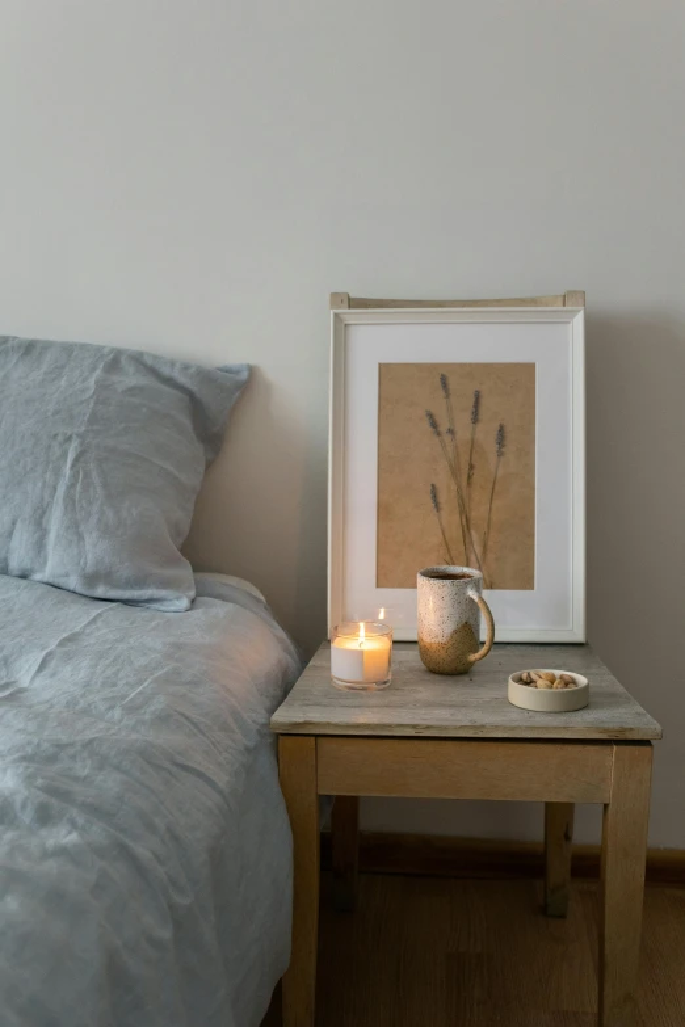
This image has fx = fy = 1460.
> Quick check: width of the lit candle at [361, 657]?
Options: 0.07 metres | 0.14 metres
0.07 metres
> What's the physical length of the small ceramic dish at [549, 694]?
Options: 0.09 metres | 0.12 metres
0.09 metres
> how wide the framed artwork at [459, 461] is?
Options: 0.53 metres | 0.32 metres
0.32 metres
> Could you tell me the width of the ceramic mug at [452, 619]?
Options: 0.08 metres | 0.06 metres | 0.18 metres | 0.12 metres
0.08 metres
